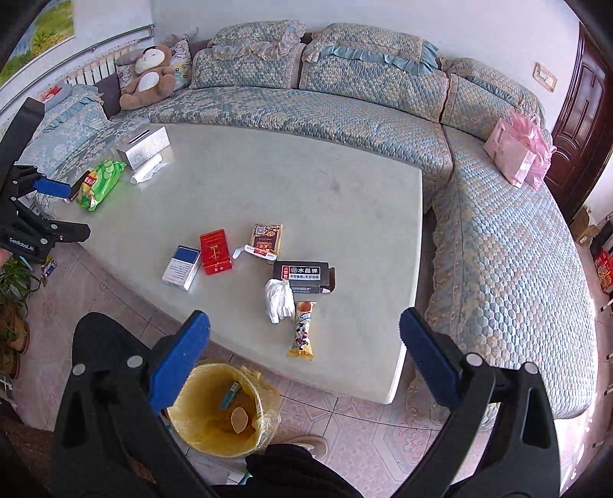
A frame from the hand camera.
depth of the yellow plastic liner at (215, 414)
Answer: 54.5 centimeters
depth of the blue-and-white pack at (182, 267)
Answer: 41.8 centimeters
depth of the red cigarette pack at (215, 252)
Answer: 44.1 centimeters
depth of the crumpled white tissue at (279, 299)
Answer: 36.8 centimeters
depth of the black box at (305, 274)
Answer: 41.6 centimeters
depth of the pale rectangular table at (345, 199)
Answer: 57.3 centimeters
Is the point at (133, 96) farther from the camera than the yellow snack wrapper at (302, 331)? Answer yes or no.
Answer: Yes
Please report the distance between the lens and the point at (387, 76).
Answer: 107.8 centimeters
